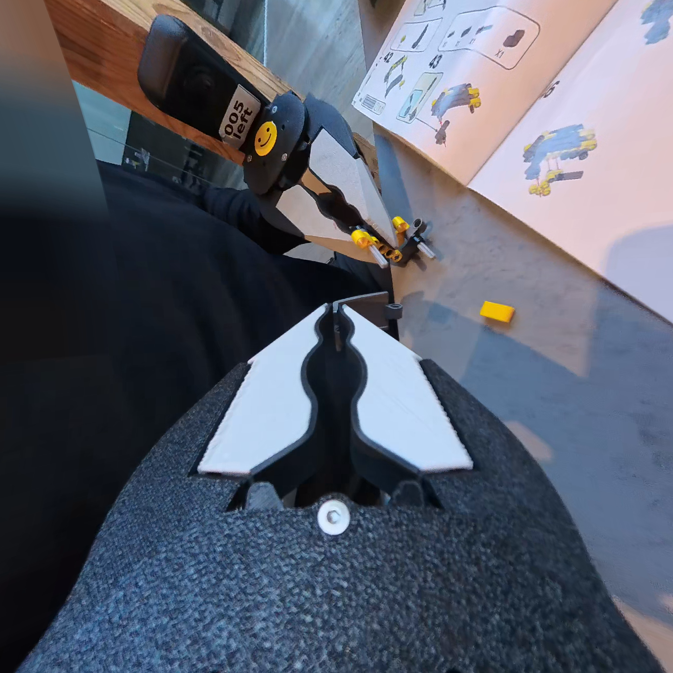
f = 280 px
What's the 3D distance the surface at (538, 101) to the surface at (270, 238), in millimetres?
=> roughly 290 mm
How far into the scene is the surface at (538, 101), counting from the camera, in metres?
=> Depth: 0.146 m.
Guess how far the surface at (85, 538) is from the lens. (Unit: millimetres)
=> Looks like 179 mm.
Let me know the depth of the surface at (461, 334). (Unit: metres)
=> 0.169 m, roughly.
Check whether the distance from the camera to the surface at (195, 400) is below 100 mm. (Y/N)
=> N
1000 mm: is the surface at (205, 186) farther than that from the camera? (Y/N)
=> N
